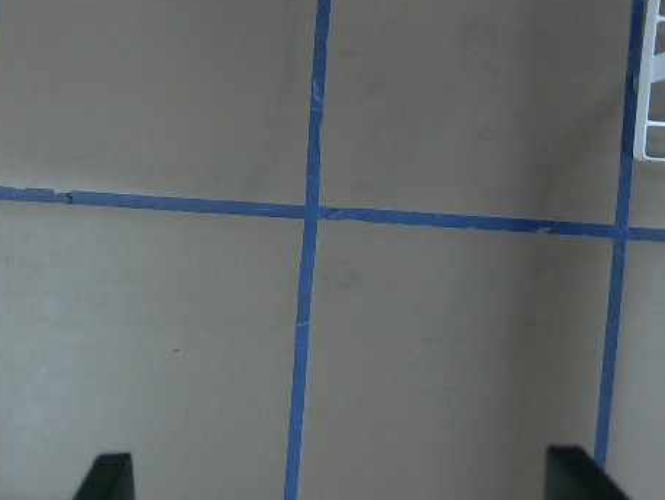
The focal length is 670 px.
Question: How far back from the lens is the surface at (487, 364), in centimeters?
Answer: Its depth is about 53.4 cm.

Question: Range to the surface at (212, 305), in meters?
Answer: The depth is 0.505 m.

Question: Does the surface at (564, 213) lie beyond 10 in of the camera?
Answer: yes

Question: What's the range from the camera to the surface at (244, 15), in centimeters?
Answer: It's 48.6 cm away.

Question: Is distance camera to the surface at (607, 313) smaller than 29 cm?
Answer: no

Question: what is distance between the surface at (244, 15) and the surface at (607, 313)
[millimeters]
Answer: It's about 360 mm.

